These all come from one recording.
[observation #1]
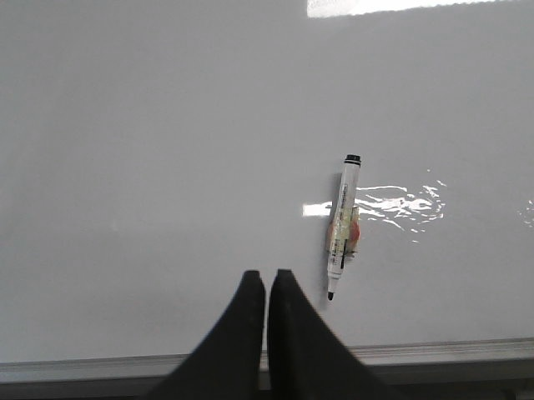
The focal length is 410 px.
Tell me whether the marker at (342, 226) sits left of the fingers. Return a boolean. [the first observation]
false
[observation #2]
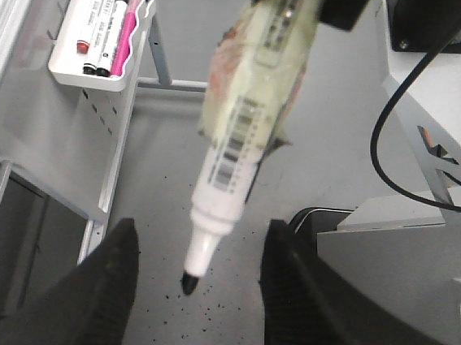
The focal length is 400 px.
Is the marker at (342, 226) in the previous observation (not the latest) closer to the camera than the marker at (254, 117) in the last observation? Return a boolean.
false
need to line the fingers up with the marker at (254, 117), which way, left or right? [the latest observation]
right
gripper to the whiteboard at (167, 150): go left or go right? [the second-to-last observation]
left
